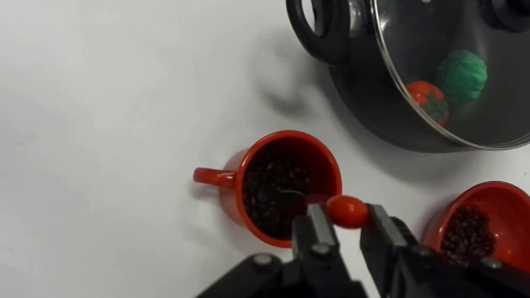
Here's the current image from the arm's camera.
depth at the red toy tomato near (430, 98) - 0.41 m
